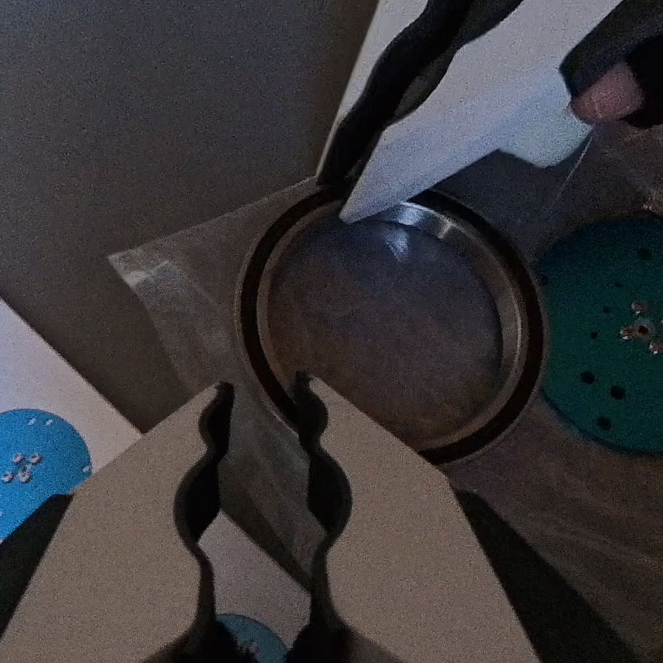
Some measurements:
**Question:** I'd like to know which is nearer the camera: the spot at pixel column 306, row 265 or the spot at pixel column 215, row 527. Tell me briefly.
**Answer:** Should be the spot at pixel column 215, row 527.

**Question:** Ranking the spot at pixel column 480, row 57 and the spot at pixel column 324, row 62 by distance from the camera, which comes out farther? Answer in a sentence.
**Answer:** The spot at pixel column 324, row 62 is the more distant one.

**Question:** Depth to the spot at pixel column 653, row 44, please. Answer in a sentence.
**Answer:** The depth is 15.4 cm.

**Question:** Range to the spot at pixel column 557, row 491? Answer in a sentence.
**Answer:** It's roughly 16.9 cm from the lens.

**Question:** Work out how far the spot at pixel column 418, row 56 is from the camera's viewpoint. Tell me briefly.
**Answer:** 17.4 cm from the camera.

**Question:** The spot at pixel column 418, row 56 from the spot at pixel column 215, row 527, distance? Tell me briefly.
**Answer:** 14.2 cm

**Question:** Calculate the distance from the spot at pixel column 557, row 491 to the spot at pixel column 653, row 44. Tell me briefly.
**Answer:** Best guess: 11.5 cm.

